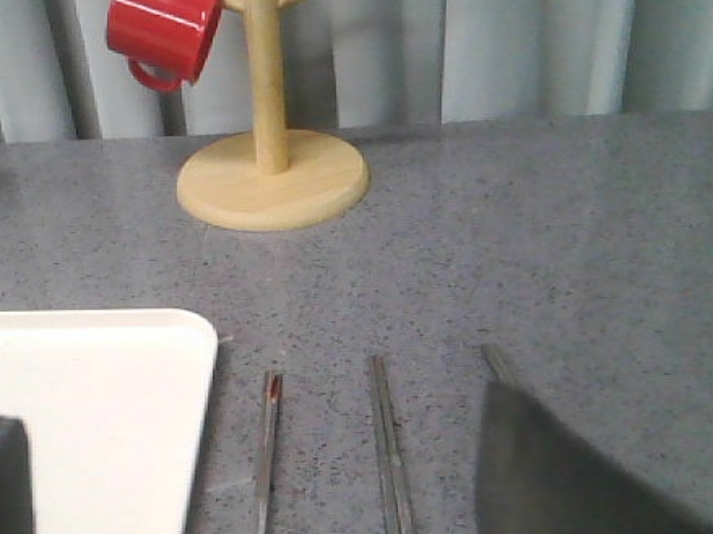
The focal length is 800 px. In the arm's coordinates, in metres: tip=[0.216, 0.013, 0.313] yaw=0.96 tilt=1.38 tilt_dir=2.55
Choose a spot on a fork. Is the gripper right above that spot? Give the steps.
Fork: at (260, 529)
Where the gripper would land: below the image
Offset right in the image: about -0.024 m
Offset up in the image: about 0.154 m
Image right, in the arm's axes = (cos(yaw), sin(yaw)) = (cos(0.96), sin(0.96)) = (0.574, 0.819)
Image up, in the arm's axes = (-sin(yaw), cos(yaw)) = (-0.819, 0.574)
Move = offset right * image right + offset up * image up = -0.024 * (0.574, 0.819) + 0.154 * (-0.819, 0.574) = (-0.140, 0.069) m
New position = tip + move = (0.216, 0.013) + (-0.140, 0.069) = (0.076, 0.082) m
Distance to move = sqrt((-0.140)^2 + 0.069^2) = 0.156 m
Lined up (within 0.02 m)? 0.156 >= 0.02, so no
